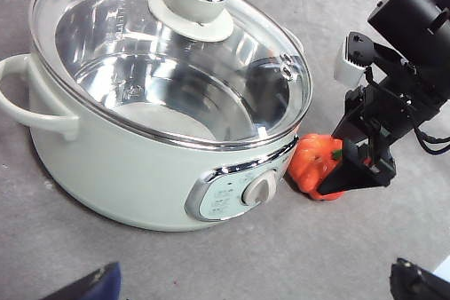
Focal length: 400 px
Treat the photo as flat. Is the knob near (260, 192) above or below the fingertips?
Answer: above
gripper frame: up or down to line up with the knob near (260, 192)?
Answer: down
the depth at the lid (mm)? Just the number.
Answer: 455
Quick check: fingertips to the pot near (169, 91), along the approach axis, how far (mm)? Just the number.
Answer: 364
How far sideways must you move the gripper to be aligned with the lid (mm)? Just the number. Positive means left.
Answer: 120
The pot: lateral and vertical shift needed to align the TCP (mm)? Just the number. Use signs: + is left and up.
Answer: (103, 17)
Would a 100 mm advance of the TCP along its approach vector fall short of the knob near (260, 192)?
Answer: yes
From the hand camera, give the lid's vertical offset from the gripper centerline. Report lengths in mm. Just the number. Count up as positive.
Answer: 28
